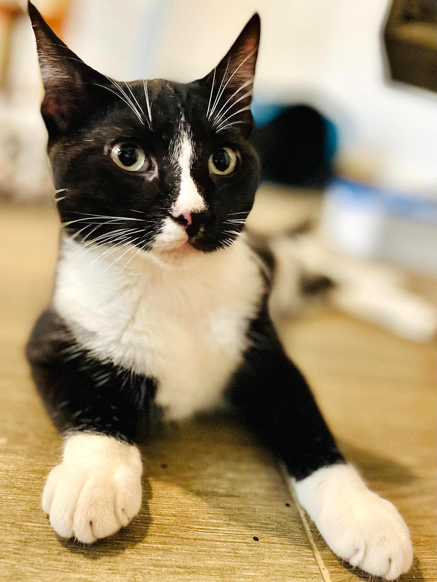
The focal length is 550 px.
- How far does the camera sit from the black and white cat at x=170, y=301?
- Roughly 24.9 centimeters.
